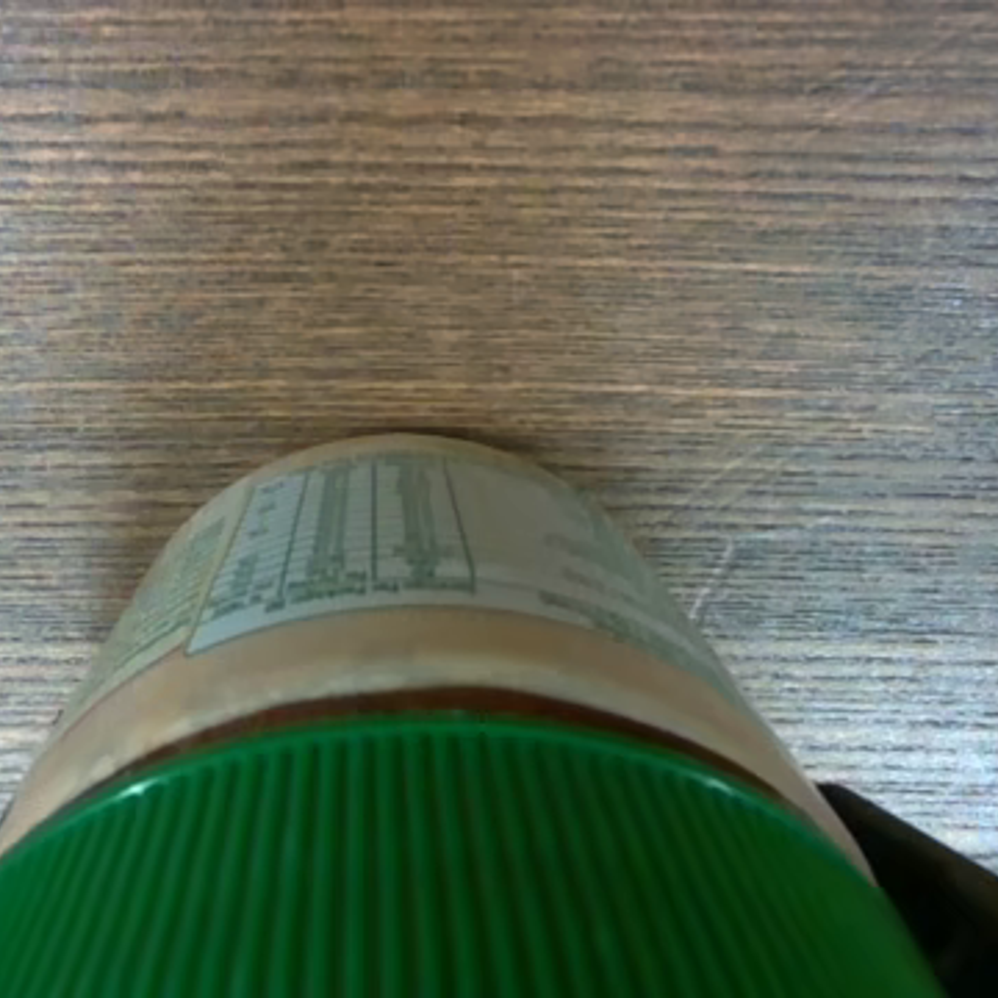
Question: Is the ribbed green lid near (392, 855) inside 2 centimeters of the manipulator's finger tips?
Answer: No.

